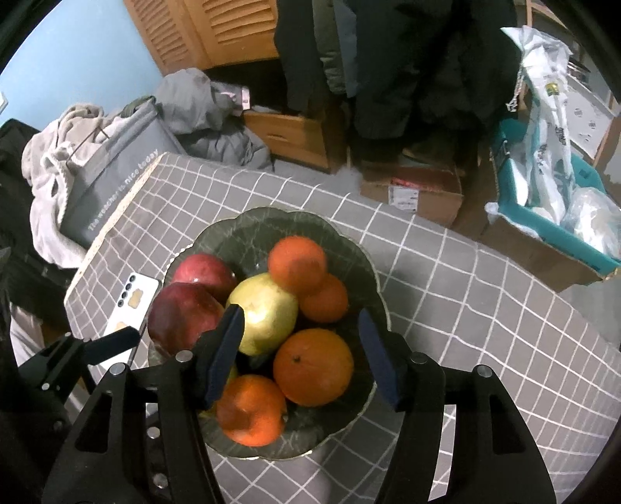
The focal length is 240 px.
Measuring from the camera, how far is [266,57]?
0.481 metres

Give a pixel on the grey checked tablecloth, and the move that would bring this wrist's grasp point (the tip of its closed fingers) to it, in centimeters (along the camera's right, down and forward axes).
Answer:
[485,310], offset (17.3, 2.0, 4.1)

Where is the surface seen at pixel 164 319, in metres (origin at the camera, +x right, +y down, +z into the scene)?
(-0.094, 0.047, 0.142)

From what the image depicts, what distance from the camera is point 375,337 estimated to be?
9.0 centimetres

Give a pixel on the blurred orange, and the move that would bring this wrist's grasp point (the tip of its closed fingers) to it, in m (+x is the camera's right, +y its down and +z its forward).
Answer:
(297,266), offset (-0.003, -0.025, 0.056)

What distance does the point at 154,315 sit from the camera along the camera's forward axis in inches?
5.74

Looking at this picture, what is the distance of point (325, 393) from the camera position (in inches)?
6.03

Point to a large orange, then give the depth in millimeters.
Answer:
(313, 366), 158 millimeters

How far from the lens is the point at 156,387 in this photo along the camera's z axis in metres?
0.062

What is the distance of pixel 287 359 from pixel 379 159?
1.990 feet

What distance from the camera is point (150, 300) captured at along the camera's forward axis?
0.280m

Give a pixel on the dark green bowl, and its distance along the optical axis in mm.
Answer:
(351, 248), 205 mm

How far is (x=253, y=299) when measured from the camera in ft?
0.616

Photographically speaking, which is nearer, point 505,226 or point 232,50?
point 505,226

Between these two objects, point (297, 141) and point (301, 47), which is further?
point (297, 141)

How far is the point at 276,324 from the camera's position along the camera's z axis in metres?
0.184

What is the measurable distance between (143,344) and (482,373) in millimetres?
350

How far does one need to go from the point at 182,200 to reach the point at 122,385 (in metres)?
0.356

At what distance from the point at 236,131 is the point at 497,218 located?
31.38 inches

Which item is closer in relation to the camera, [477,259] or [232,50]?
[477,259]

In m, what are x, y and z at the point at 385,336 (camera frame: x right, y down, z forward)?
(0.034, 0.034, 0.087)
